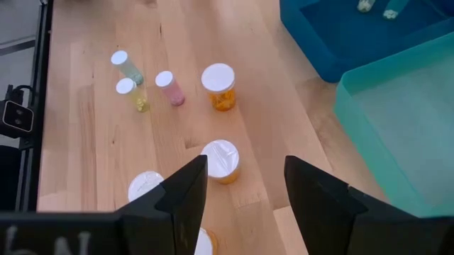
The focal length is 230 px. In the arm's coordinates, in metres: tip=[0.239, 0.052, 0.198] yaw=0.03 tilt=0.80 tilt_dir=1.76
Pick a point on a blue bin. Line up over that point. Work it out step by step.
Blue bin: pixel (344, 37)
Going straight down, the gripper lands at: (261, 208)
Offset right in the image ~ 0.157 m
Offset up in the image ~ 0.273 m
Image right, in the arm's axes = (cos(yaw), sin(yaw)) = (cos(0.03), sin(0.03)) = (1.000, 0.030)
Image up, in the arm's axes = (-sin(yaw), cos(yaw)) = (-0.030, 1.000)
Move = offset right * image right + offset up * image up = 0.157 * (1.000, 0.030) + 0.273 * (-0.030, 1.000) = (0.149, 0.278) m
Goal = tip + move = (0.239, 0.052) + (0.149, 0.278) = (0.388, 0.330) m
Distance to move = sqrt(0.149**2 + 0.278**2) = 0.315 m
Already lined up (within 0.02 m)? 0.315 >= 0.02, so no
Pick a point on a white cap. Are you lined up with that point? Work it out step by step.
White cap: pixel (218, 75)
Going straight down, the gripper lands at: (261, 208)
Offset right in the image ~ -0.046 m
Offset up in the image ~ 0.164 m
Image right, in the arm's axes = (cos(yaw), sin(yaw)) = (cos(0.03), sin(0.03)) = (1.000, 0.030)
Image up, in the arm's axes = (-sin(yaw), cos(yaw)) = (-0.030, 1.000)
Move = offset right * image right + offset up * image up = -0.046 * (1.000, 0.030) + 0.164 * (-0.030, 1.000) = (-0.051, 0.163) m
Goal = tip + move = (0.239, 0.052) + (-0.051, 0.163) = (0.188, 0.215) m
Distance to move = sqrt((-0.051)**2 + 0.163**2) = 0.171 m
Lined up (within 0.02 m)? 0.171 >= 0.02, so no
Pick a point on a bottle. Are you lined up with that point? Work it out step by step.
Bottle: pixel (166, 81)
Going straight down, the gripper lands at: (261, 208)
Offset right in the image ~ -0.119 m
Offset up in the image ~ 0.162 m
Image right, in the arm's axes = (cos(yaw), sin(yaw)) = (cos(0.03), sin(0.03)) = (1.000, 0.030)
Image up, in the arm's axes = (-sin(yaw), cos(yaw)) = (-0.030, 1.000)
Move = offset right * image right + offset up * image up = -0.119 * (1.000, 0.030) + 0.162 * (-0.030, 1.000) = (-0.124, 0.158) m
Goal = tip + move = (0.239, 0.052) + (-0.124, 0.158) = (0.115, 0.210) m
Distance to move = sqrt((-0.124)**2 + 0.158**2) = 0.201 m
Lined up (within 0.02 m)? 0.201 >= 0.02, so no
